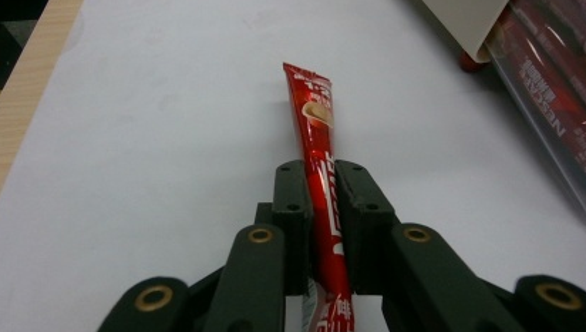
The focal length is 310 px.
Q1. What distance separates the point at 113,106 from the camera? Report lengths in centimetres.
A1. approximately 16.9 centimeters

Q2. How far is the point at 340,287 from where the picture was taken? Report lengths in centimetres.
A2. approximately 7.8 centimeters

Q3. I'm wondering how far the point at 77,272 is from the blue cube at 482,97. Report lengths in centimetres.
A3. no blue cube in this image

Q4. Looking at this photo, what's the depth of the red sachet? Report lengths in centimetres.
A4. approximately 11.2 centimeters

